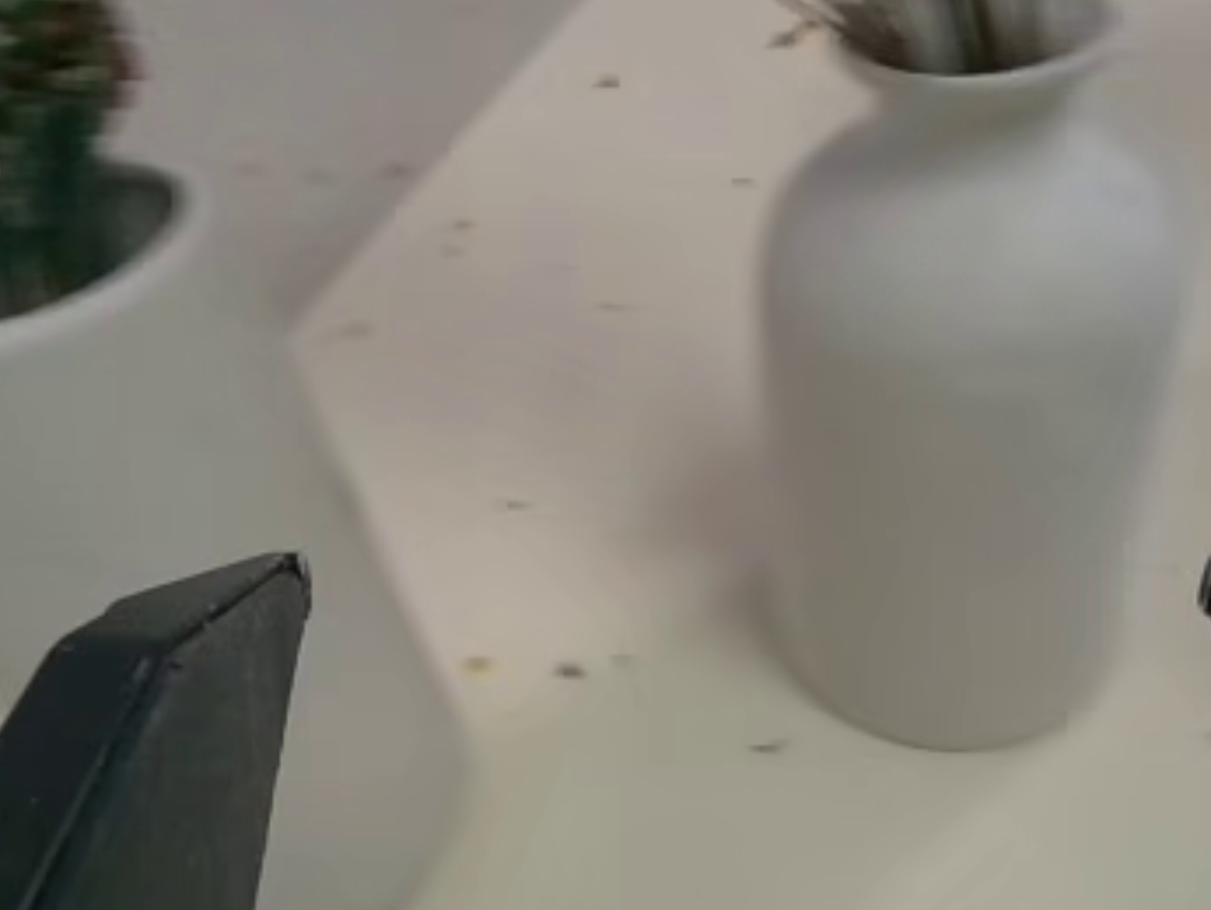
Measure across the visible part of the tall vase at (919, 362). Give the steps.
True span ≈ 6.7 cm
Opposite edges: (764, 362), (1167, 362)
Apparent span = 1167 - 764 = 403 px
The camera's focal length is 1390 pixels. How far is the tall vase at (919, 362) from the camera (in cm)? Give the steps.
Depth = focal length · true span / apparent span = 1390 · 6.7 / 403 = 23.1 cm
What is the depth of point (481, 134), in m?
0.51
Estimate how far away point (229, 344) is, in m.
0.20
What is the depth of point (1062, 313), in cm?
21.5
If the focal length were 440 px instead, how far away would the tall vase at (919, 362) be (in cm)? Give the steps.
Depth = focal length · true span / apparent span = 440 · 6.7 / 403 = 7.3 cm
